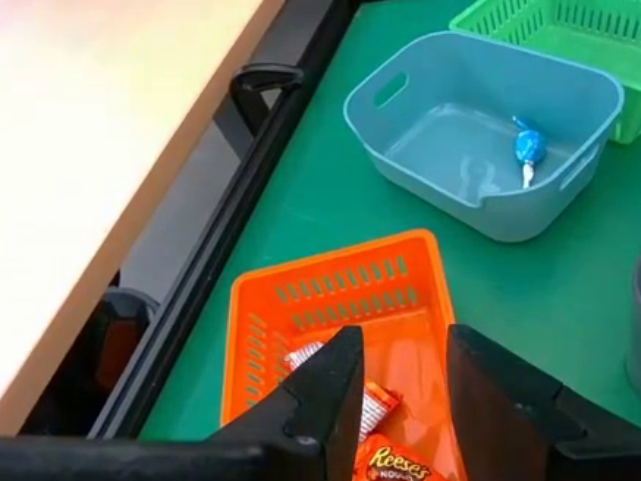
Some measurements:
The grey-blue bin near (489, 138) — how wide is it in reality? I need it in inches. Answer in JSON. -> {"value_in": 6.3}
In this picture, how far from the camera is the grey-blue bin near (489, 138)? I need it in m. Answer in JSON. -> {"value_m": 0.336}
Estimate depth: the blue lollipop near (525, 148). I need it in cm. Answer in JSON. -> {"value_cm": 30.4}
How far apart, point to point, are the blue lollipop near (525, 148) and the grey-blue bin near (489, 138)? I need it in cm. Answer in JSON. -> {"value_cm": 3.9}
